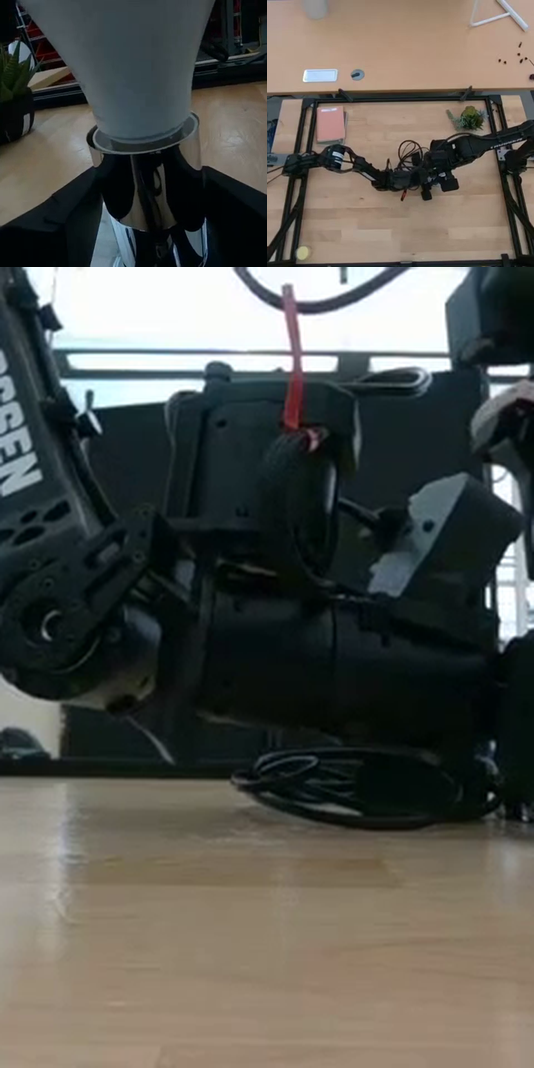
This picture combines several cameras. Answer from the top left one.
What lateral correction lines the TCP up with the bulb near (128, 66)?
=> 1.0 centimeters to the left
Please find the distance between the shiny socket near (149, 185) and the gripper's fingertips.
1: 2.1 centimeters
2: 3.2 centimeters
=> 2
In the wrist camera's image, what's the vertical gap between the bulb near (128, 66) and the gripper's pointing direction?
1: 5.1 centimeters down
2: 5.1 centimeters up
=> 2
